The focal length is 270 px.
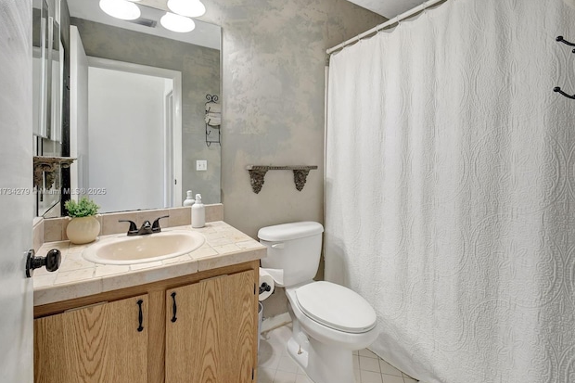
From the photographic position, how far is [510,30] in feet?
3.76

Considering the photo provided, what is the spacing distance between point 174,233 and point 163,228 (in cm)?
14

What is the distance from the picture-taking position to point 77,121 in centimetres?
124

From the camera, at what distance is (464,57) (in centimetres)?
129

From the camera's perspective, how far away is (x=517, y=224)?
114cm

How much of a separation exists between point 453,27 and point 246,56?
1.12 m

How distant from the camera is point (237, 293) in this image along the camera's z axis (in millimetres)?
1123

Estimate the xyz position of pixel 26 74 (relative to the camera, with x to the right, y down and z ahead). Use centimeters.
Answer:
(-64, -29, 66)

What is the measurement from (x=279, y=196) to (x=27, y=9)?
1.46 meters

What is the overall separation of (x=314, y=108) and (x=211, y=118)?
31.4 inches

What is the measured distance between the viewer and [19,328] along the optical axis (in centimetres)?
58

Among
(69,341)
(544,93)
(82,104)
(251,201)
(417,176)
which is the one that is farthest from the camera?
(251,201)

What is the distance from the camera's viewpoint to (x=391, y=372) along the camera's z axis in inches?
63.5

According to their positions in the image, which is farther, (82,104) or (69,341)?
(82,104)

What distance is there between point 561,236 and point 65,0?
7.49 ft

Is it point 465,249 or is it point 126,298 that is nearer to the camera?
point 126,298

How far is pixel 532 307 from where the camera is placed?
3.62 feet

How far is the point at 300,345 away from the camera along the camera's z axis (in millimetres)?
1702

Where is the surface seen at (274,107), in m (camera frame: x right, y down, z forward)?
(-0.09, -0.57, 1.84)

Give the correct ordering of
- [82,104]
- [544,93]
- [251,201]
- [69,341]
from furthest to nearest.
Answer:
[251,201]
[82,104]
[544,93]
[69,341]

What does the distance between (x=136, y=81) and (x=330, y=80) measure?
128 centimetres

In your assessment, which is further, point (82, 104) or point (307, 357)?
point (307, 357)

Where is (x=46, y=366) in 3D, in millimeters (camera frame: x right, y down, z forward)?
(-712, 518, 799)
